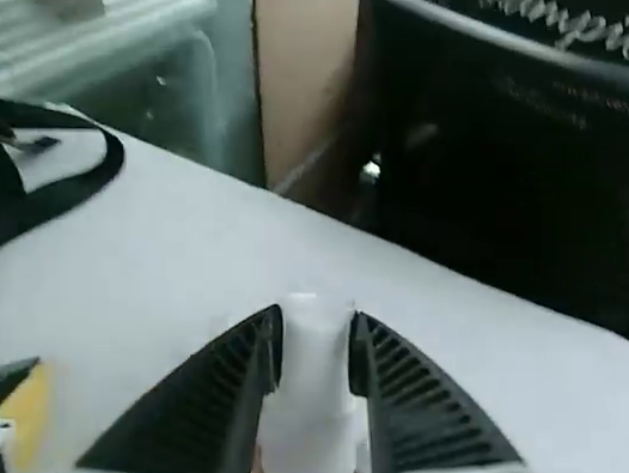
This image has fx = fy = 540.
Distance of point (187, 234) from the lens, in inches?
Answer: 23.5 inches
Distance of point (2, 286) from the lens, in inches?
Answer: 21.0 inches
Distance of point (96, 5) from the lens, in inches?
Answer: 32.1 inches
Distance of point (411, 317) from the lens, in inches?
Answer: 20.2 inches
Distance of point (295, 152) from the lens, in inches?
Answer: 51.8 inches
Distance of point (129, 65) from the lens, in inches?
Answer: 35.5 inches
